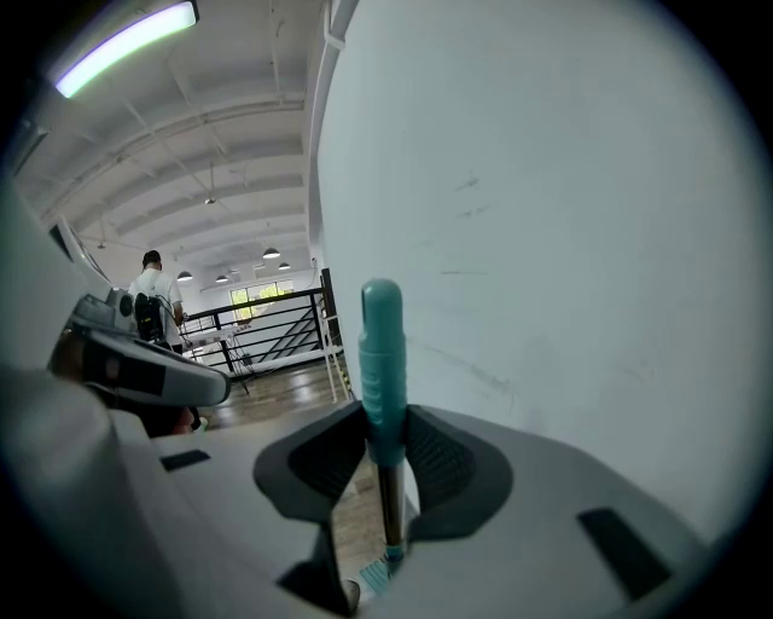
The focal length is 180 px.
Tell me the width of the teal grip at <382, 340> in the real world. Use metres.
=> Just about 0.022m.
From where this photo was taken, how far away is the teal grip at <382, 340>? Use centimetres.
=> Estimated at 8.4cm.
